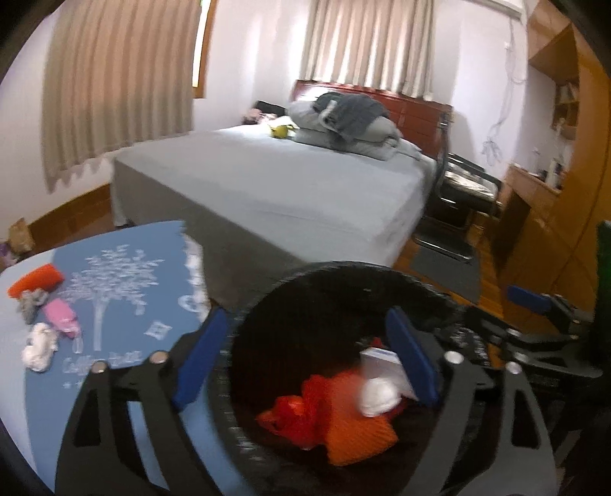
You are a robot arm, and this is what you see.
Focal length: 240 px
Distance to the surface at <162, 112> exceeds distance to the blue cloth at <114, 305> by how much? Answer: 131.9 cm
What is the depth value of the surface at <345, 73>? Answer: 192.4 cm
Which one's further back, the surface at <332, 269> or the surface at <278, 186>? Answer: The surface at <278, 186>
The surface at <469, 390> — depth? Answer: 6.1 cm
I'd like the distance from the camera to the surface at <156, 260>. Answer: 31.9 cm
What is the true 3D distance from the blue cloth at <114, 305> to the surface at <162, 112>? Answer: 215.6 cm
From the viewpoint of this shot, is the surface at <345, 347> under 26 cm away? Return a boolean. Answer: False
